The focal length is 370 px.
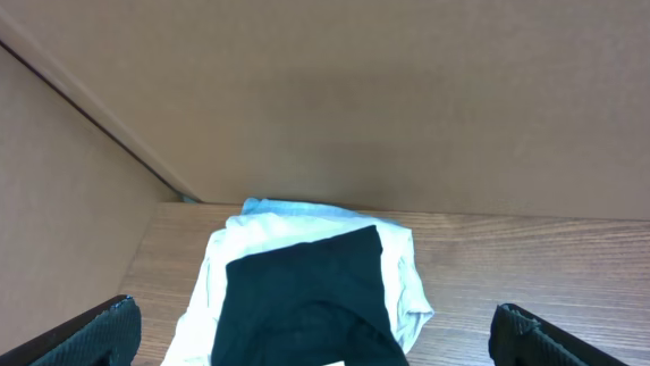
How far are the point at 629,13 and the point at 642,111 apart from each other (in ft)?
0.379

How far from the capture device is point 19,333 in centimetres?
43.9

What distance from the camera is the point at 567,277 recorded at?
46.7 centimetres

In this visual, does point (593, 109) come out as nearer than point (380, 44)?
No

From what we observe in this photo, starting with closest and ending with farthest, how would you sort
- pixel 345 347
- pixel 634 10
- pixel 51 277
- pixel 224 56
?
pixel 634 10, pixel 224 56, pixel 345 347, pixel 51 277

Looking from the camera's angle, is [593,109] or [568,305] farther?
[568,305]

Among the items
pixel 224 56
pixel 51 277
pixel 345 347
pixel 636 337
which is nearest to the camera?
pixel 224 56

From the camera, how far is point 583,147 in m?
0.366

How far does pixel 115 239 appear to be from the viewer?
57.1 centimetres

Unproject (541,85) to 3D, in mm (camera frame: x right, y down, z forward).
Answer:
(177, -79, 303)

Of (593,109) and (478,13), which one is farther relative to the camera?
(593,109)

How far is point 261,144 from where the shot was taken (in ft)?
1.430

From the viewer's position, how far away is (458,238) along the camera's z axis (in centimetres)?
52.3

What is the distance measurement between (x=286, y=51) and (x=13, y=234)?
39.5 cm

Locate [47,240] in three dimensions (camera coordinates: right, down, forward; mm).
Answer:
(-360, 74, 464)

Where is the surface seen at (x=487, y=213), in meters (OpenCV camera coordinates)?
(0.228, 0.042, 0.520)

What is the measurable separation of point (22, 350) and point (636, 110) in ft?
1.365

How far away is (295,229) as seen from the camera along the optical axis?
472 millimetres

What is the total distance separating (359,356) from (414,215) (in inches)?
9.94

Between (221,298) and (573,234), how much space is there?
1.518ft

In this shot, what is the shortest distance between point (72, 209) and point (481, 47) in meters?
0.530

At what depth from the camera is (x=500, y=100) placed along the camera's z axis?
323mm

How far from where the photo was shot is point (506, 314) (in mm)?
89
